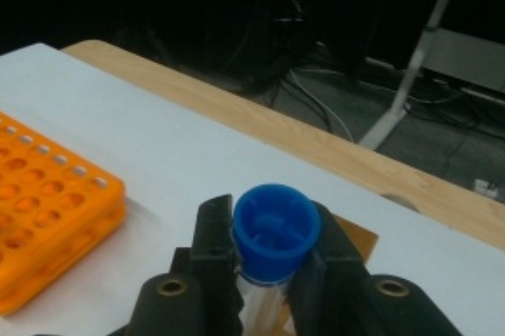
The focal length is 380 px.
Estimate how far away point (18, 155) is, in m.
0.308
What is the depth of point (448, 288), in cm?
30.2
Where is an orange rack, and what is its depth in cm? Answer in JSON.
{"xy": [42, 199], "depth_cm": 27.6}
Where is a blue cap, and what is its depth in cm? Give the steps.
Pixel: (276, 213)
Edges: (276, 185), (276, 282)
Size in the image = 282 - 185 = 97 px
Real size ~ 2.1 cm
Distance from the camera = focal length * real size / size in the image = 380 * 2.1 / 97 = 8.2 cm
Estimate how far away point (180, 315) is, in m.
0.062
